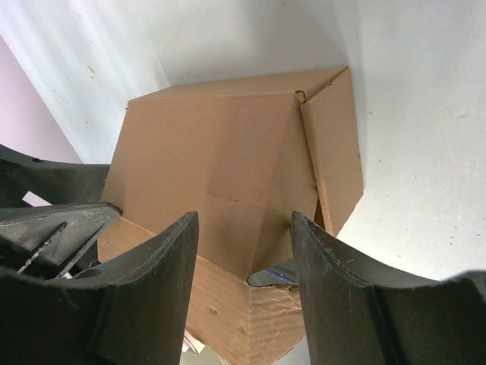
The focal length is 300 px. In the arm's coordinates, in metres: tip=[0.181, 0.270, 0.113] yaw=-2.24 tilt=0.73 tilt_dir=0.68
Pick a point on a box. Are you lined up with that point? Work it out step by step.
Box: pixel (245, 152)
Spot straight below the gripper: (246, 206)
Offset right in the image ~ -0.018 m
Offset up in the image ~ 0.014 m
Image right, in the arm's axes = (cos(yaw), sin(yaw)) = (cos(-2.24), sin(-2.24)) = (-0.620, -0.784)
Image up, in the arm's axes = (-sin(yaw), cos(yaw)) = (0.784, -0.620)
Move = offset right * image right + offset up * image up = -0.018 * (-0.620, -0.784) + 0.014 * (0.784, -0.620) = (0.022, 0.005) m
Goal = tip + move = (0.181, 0.270) + (0.022, 0.005) = (0.203, 0.275) m
Distance to move = sqrt(0.022**2 + 0.005**2) = 0.023 m
Lined up (within 0.02 m)? 0.023 >= 0.02, so no
